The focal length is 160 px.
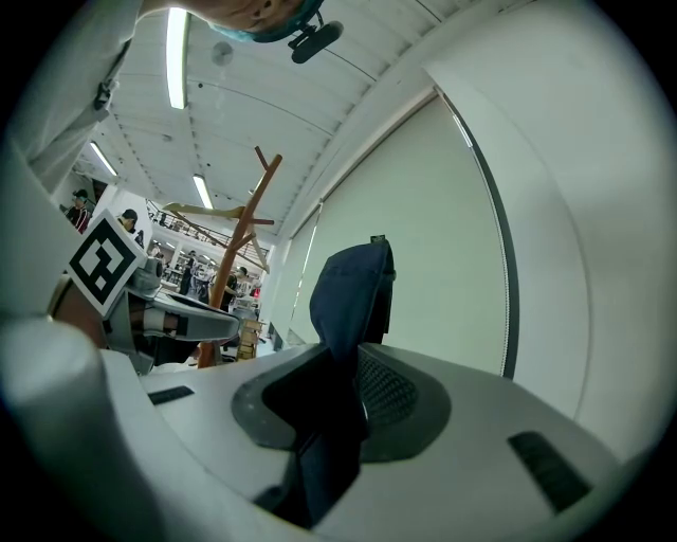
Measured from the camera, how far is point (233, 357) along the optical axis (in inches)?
80.94

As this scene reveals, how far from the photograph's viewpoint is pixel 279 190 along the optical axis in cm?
254.8

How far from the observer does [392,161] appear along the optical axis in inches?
36.22

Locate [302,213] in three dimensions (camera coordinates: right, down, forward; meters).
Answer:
(-0.668, -0.927, 2.643)

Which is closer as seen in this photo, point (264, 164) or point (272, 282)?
point (264, 164)

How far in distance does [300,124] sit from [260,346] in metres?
3.17

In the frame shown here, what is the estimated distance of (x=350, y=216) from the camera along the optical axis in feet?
4.04

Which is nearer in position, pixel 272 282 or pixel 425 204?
pixel 425 204

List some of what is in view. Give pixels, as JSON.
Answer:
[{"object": "cap", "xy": [354, 287]}]

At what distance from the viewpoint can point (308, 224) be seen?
2.45 meters

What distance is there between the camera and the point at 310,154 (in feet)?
5.78

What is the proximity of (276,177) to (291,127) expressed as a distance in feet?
3.19

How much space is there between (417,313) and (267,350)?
99.06 inches

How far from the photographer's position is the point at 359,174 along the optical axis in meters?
1.34

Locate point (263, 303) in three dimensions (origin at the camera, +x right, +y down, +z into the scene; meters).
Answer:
(-1.652, 0.780, 3.208)

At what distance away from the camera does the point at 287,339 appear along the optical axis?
1.73 metres

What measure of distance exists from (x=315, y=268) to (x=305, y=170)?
58.41 inches

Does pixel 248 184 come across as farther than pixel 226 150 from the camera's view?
Yes
